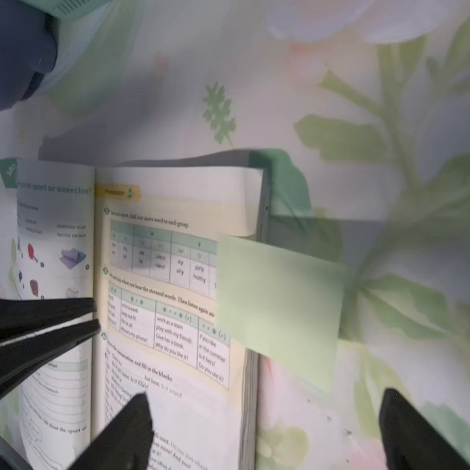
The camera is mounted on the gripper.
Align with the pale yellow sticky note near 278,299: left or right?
right
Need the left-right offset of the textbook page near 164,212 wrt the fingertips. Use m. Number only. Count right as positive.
-0.060
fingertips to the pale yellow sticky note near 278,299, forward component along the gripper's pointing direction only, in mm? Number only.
61
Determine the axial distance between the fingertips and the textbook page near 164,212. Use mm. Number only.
123
